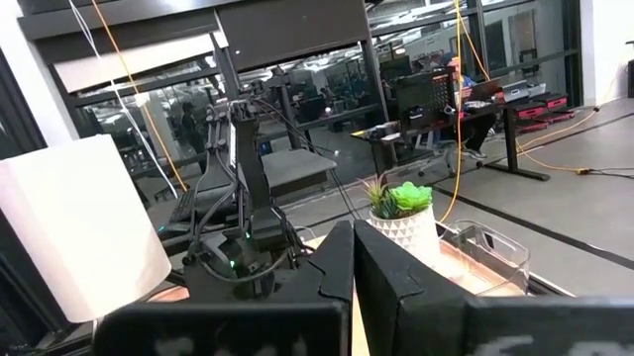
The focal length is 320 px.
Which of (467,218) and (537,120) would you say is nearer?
(467,218)

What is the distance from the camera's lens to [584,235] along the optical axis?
2.11 meters

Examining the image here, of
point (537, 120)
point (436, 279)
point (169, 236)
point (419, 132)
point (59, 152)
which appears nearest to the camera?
point (436, 279)

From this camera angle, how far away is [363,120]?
13.520 feet

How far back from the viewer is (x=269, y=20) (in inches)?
134.43

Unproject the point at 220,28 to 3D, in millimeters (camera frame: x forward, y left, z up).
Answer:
(3348, 1082, 1569)

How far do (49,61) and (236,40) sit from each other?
1.79 m

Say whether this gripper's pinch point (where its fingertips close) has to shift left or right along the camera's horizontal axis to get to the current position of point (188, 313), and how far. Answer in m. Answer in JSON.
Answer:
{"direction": "left", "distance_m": 0.025}

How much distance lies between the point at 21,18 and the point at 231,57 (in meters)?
1.83

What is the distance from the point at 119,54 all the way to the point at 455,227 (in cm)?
367.7

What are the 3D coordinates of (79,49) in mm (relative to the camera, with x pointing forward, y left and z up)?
(3114, 2390, 1253)

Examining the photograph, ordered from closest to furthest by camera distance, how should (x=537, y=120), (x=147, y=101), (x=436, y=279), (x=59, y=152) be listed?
1. (x=436, y=279)
2. (x=59, y=152)
3. (x=147, y=101)
4. (x=537, y=120)

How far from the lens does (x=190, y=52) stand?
338.5cm

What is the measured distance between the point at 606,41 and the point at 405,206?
5599 millimetres

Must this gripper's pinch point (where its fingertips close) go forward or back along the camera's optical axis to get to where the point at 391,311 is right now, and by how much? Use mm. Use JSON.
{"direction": "back", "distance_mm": 45}

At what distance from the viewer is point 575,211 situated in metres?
2.42

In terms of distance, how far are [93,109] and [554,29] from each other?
19.743ft

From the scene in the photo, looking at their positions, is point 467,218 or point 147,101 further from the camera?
point 147,101

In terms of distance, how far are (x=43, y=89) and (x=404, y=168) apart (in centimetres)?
383.9

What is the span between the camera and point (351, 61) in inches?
153.46

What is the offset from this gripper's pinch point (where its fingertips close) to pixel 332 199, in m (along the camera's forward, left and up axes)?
(3.814, -0.095, -0.243)

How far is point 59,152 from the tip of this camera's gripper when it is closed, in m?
0.48

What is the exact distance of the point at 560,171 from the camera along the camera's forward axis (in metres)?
3.13

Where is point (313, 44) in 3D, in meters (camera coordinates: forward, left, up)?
(3.564, 0.113, 1.488)

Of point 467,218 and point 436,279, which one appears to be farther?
point 467,218

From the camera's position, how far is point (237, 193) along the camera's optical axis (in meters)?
0.48

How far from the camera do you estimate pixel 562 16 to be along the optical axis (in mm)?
4569
